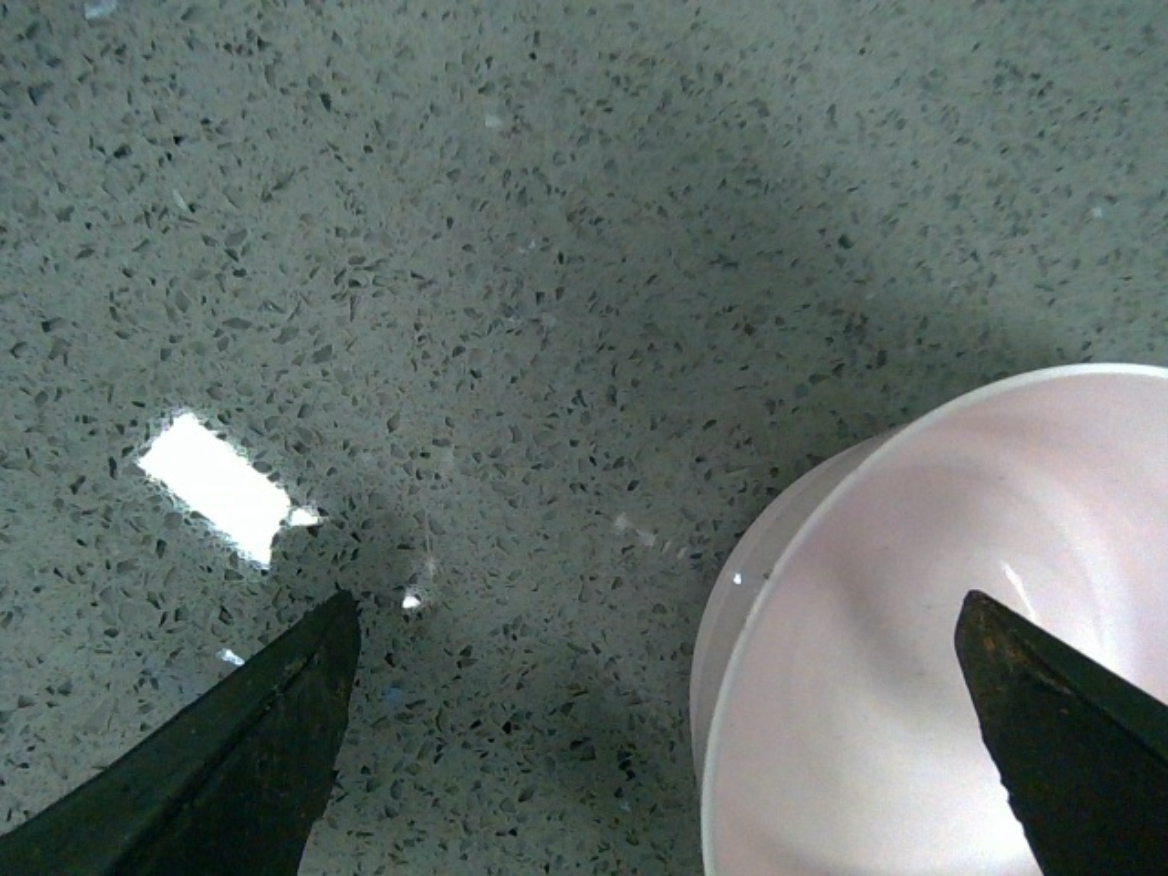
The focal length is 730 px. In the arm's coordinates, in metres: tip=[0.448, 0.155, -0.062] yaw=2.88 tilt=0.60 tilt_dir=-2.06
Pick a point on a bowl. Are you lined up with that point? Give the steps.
Bowl: at (913, 639)
Spot straight below the gripper: (597, 578)
Error right in the image ≈ 0.064 m
Error up in the image ≈ -0.012 m
Image right, in the arm's axes = (cos(yaw), sin(yaw)) = (cos(2.88), sin(2.88)) = (-0.966, 0.259)
Image up, in the arm's axes = (-sin(yaw), cos(yaw)) = (-0.259, -0.966)
Move = error right * image right + error up * image up = 0.064 * (-0.966, 0.259) + (-0.012) * (-0.259, -0.966) = (-0.059, 0.028) m
New position = tip + move = (0.448, 0.155) + (-0.059, 0.028) = (0.389, 0.183) m
Distance to move = sqrt((-0.059)^2 + 0.028^2) = 0.065 m
Lined up (within 0.02 m)? 0.065 >= 0.02, so no
